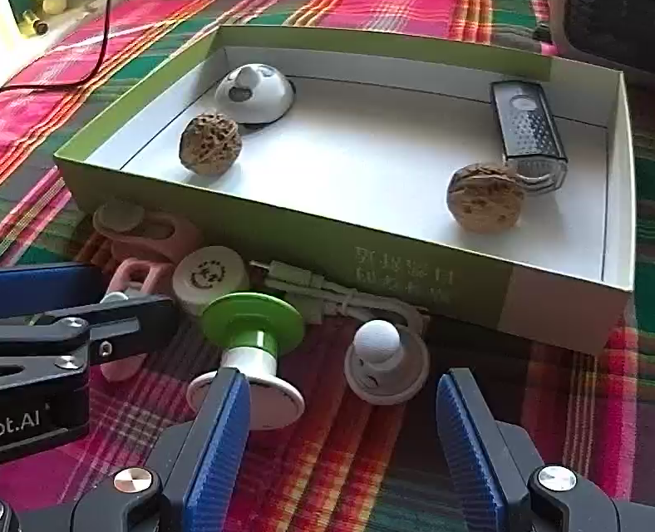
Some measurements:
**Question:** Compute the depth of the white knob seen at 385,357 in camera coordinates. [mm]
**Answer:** 133 mm

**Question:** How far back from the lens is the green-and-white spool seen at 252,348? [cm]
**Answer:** 14.4 cm

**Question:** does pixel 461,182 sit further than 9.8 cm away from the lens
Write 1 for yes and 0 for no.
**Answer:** 1

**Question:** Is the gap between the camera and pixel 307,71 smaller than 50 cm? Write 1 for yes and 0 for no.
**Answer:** 1

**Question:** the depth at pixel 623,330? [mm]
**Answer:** 158 mm

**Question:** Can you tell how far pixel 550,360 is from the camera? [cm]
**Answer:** 15.6 cm

